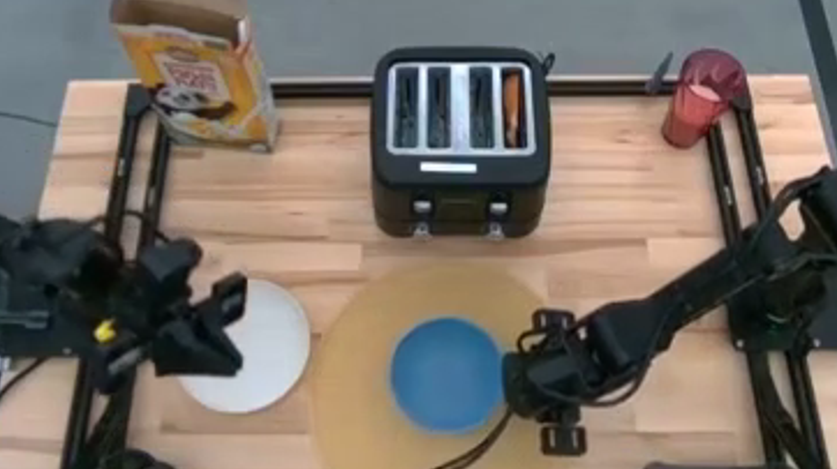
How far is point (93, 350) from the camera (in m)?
0.64
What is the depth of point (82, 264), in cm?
68.7
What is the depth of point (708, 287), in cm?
70.7
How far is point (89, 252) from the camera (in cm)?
69.1
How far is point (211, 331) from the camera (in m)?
0.71
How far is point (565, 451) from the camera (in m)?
0.88
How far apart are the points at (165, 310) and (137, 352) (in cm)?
5.3
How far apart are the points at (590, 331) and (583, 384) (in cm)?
5.8
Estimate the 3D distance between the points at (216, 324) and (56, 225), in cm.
17.4
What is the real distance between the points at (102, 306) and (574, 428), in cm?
55.4
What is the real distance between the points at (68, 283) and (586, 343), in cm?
54.3
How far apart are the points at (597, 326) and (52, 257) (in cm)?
53.9
